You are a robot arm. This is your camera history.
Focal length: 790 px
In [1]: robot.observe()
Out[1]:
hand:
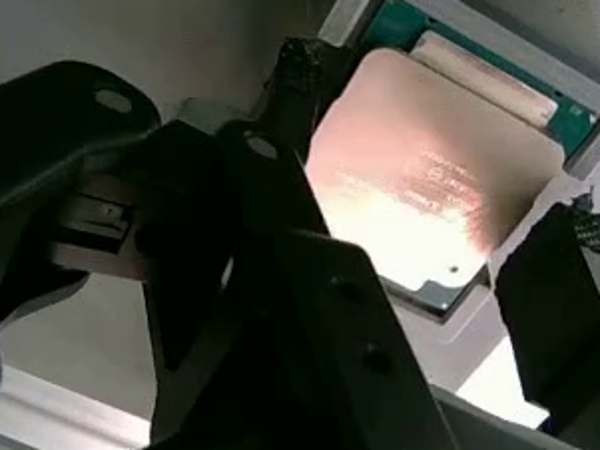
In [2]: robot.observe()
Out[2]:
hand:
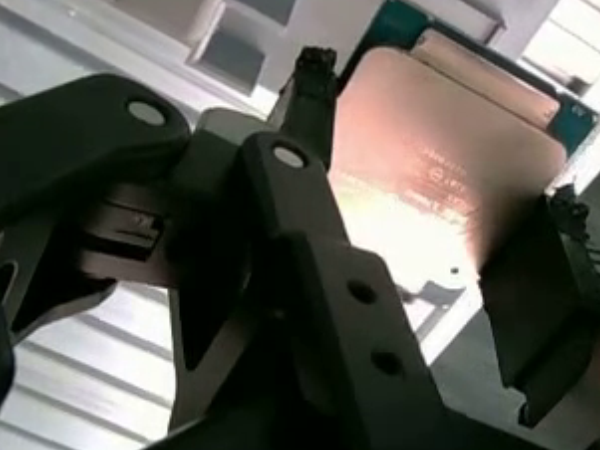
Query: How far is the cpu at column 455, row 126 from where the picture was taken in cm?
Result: 13.8 cm
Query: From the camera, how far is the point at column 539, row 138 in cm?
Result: 13.8 cm
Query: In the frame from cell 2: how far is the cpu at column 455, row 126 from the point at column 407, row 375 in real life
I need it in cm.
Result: 7.1 cm
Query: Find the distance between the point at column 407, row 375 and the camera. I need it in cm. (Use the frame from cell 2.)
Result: 7.7 cm
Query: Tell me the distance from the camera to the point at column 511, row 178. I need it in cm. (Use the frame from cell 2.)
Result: 14.3 cm
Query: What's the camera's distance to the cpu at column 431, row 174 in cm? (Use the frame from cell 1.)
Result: 14.6 cm
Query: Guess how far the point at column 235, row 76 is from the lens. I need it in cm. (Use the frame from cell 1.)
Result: 15.6 cm
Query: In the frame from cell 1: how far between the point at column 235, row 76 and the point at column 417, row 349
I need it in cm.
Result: 7.8 cm
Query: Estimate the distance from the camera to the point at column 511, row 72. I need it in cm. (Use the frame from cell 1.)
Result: 14.0 cm
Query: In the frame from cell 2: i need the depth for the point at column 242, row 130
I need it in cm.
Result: 12.1 cm
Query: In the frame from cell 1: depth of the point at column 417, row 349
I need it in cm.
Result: 18.8 cm
